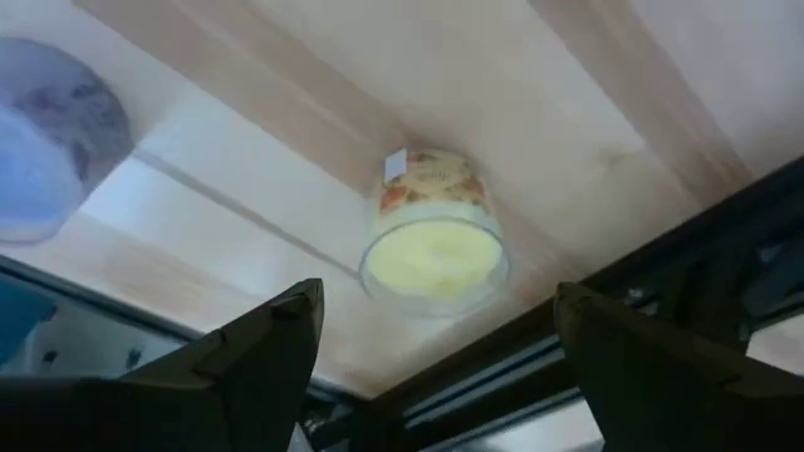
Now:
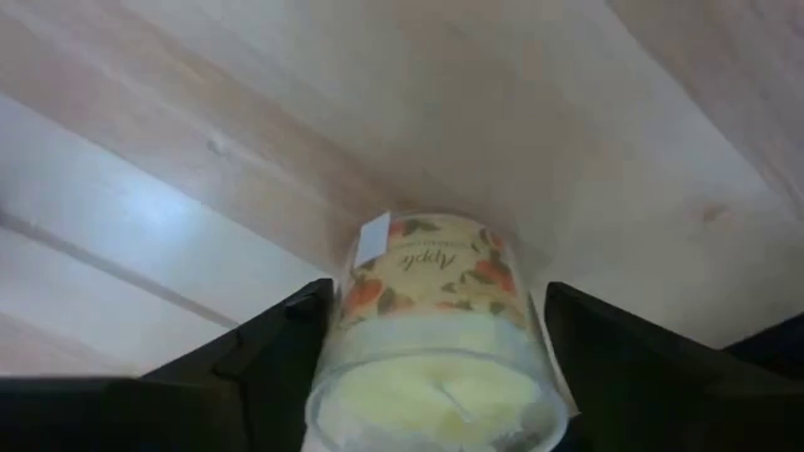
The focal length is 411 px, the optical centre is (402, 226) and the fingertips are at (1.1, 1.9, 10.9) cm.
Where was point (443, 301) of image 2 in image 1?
[445, 196]
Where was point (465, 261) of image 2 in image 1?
[456, 177]
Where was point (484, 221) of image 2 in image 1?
[466, 155]
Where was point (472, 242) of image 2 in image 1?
[460, 168]
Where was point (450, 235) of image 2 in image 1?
[446, 163]
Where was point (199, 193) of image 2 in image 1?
[282, 137]
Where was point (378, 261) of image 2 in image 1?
[402, 177]
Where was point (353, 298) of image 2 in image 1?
[387, 198]
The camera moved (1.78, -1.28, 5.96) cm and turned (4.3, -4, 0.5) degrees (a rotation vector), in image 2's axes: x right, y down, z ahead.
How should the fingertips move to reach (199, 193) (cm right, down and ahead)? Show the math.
Same point in image 1: (282, 137)
Lens distortion: small
Corrected for the turn = (282, 137) rotated by (-4.3, 4, -0.5) degrees = (313, 171)
Shift in x = 313 - 199 = 114 px
Pixels from centre = 313 - 402 = -89 px
Depth = (focal length × move right - pixels from centre × move ahead) / shift = (411 × 1.78 - (-89) × 5.96) / 114 = (731.58 - (-530.44)) / 114 = 1262.02 / 114 = 11.1 cm
Right of the camera = (x - centre x) × depth / focal length = (199 - 402) × 11.1 / 411 = -5.5 cm
Down from the camera = (y - centre y) × depth / focal length = (193 - 226) × 11.1 / 411 = -0.9 cm
Offset = (right, down, depth) - fingertips = (-5.5, -0.9, 11.1) - (1.1, 1.9, 10.9) = (-6.6, -2.8, 0.2) cm
Is that point where the fingertips would close? no
